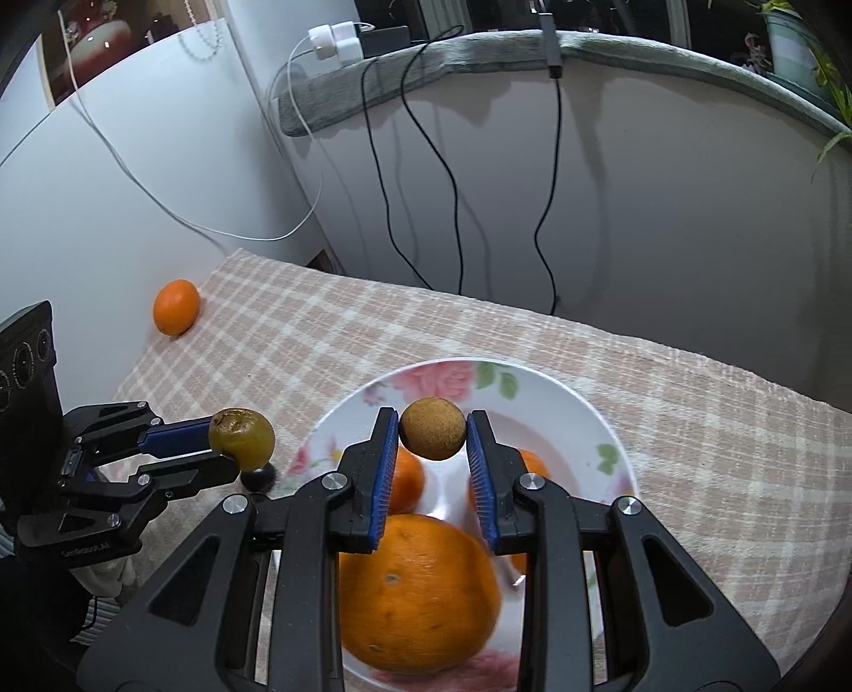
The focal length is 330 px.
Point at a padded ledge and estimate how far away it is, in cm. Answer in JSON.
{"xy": [329, 97], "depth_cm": 34.0}
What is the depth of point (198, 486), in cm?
11.1
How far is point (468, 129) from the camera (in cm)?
31.4
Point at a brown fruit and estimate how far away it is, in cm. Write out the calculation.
Location: (433, 428)
Edges: (432, 397), (432, 460)
Size in the image = 460 - 397 = 63 px
Real size ≈ 2.3 cm
Depth = focal length * real size / size in the image = 330 * 2.3 / 63 = 12.0 cm
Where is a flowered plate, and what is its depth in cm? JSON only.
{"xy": [533, 414], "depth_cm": 16.1}
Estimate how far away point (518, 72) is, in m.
0.232
